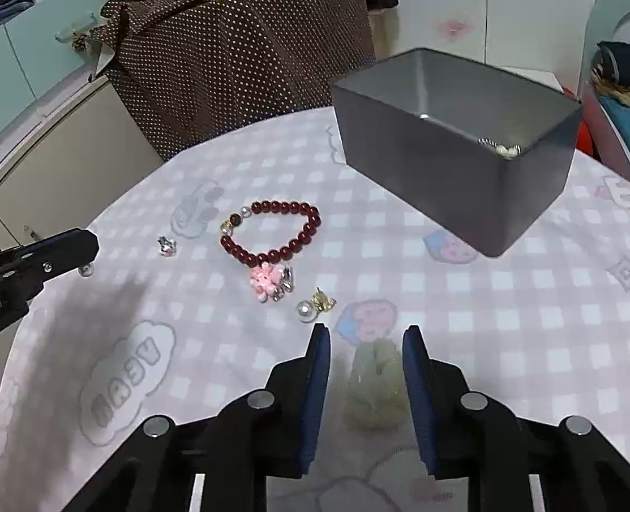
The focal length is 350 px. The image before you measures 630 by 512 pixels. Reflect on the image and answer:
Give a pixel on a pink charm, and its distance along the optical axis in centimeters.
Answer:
(265,281), 20.1 centimeters

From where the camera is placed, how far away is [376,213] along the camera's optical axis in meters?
0.22

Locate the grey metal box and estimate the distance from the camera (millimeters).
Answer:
[456, 141], 148 millimeters

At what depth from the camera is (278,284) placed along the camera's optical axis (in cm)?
19.7

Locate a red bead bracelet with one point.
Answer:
[269,231]

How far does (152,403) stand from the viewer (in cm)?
17.3

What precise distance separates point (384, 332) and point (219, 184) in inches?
7.76

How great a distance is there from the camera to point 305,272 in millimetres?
206

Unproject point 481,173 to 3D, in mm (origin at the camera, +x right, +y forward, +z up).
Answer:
(77, 147, 39)

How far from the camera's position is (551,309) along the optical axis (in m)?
0.15

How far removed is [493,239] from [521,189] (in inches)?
1.27

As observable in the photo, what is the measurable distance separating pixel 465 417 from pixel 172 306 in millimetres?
195

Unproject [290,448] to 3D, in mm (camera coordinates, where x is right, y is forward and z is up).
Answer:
(-7, 67, -41)

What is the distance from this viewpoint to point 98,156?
72.3 centimetres

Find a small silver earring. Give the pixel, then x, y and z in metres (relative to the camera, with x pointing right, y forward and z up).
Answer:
[165,245], at (-0.116, 0.253, 0.008)

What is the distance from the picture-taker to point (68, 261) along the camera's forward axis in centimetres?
15.9

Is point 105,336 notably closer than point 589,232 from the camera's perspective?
No

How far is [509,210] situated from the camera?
15.0 cm

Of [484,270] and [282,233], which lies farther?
[282,233]

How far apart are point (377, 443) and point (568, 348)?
101 mm

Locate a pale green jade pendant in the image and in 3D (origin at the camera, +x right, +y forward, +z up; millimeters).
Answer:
(373, 383), at (26, 150, -58)
